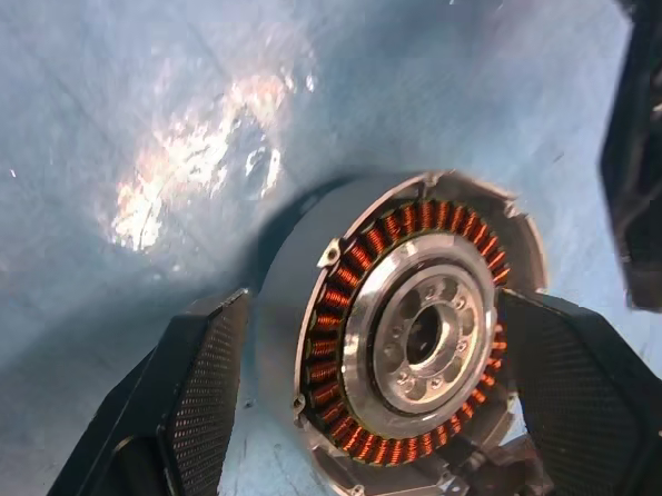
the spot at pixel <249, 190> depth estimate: 12.2 centimetres
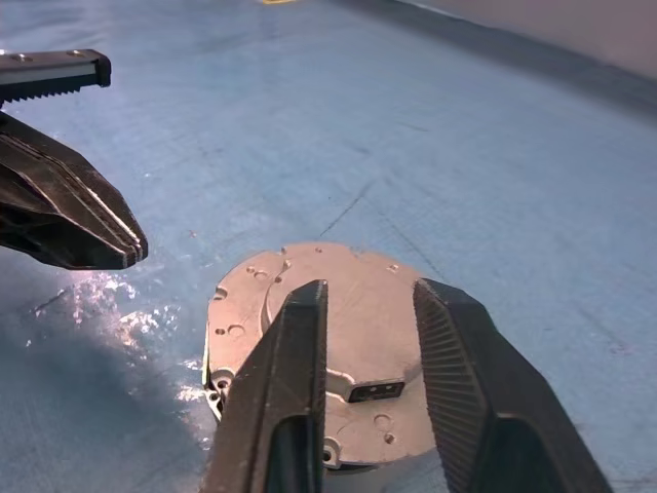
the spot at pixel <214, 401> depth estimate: 12.8 centimetres
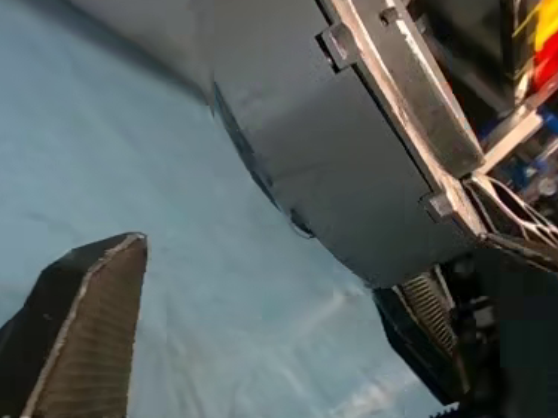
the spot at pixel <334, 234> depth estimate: 11.3 centimetres
